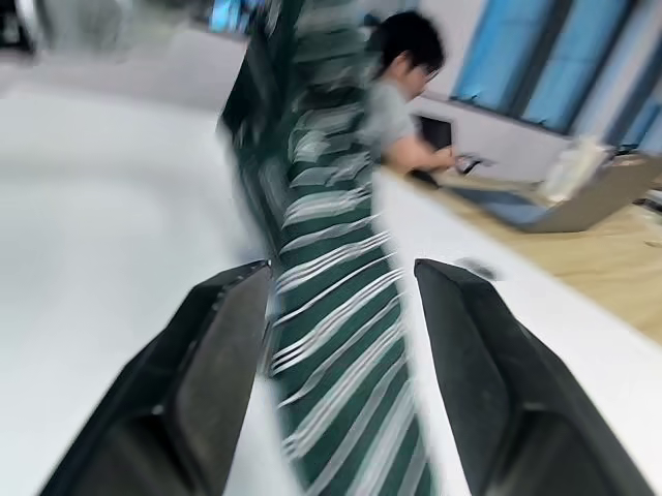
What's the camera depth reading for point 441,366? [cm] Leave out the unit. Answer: 8.2
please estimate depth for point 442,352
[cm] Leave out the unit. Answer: 8.0
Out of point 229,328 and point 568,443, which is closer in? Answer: point 568,443
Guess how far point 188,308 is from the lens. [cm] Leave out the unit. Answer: 6.5
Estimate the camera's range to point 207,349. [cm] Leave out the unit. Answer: 6.0
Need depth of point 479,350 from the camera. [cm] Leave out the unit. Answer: 6.1
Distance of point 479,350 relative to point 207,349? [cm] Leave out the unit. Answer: 5.2
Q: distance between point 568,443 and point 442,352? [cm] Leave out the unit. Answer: 3.4
